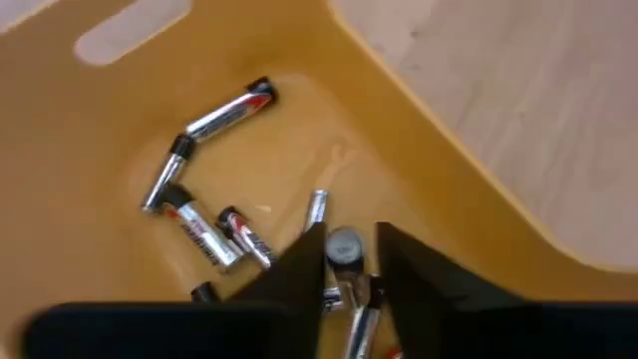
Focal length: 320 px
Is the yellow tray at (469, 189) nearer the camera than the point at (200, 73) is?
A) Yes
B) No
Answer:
A) Yes
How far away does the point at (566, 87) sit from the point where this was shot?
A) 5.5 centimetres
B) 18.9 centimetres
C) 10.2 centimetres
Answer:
B) 18.9 centimetres
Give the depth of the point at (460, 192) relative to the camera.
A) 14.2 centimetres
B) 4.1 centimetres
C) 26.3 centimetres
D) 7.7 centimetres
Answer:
A) 14.2 centimetres
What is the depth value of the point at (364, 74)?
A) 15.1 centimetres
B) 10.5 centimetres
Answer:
A) 15.1 centimetres
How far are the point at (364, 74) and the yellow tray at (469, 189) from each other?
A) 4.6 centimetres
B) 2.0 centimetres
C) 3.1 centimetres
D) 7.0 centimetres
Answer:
D) 7.0 centimetres
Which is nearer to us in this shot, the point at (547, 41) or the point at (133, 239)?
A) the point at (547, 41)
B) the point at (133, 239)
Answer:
B) the point at (133, 239)
